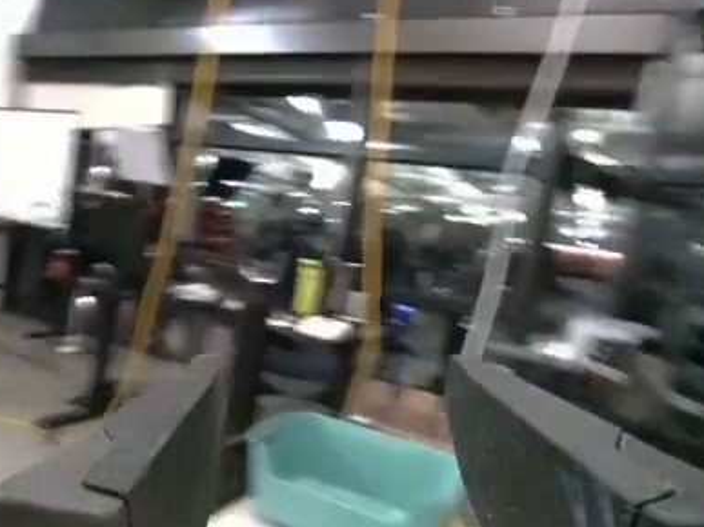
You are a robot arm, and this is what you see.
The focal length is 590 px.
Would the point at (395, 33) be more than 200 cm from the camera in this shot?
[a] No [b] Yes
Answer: [b]
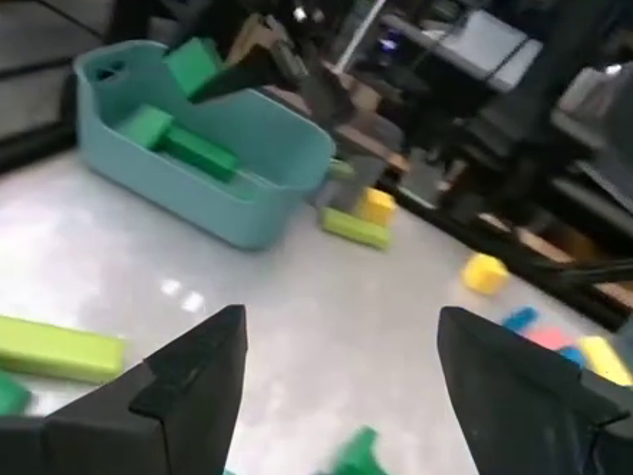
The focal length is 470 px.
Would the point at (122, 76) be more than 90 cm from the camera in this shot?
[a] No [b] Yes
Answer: [a]
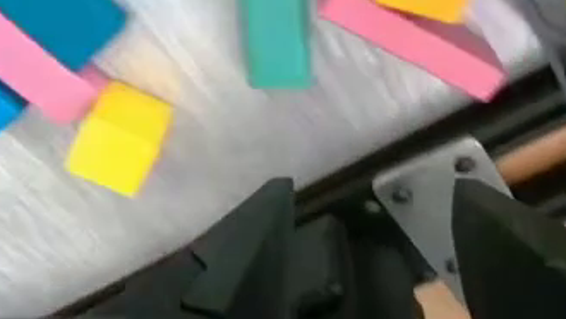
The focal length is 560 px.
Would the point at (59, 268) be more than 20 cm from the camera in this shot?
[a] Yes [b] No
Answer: [a]
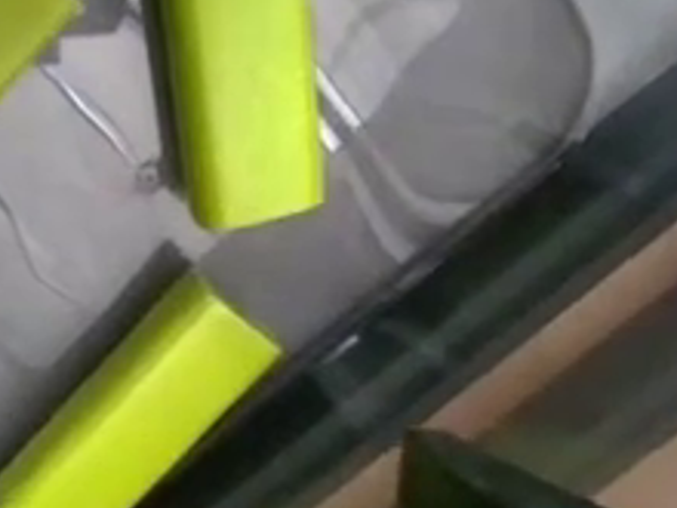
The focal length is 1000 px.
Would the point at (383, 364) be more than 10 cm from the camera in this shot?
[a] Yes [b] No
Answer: [a]
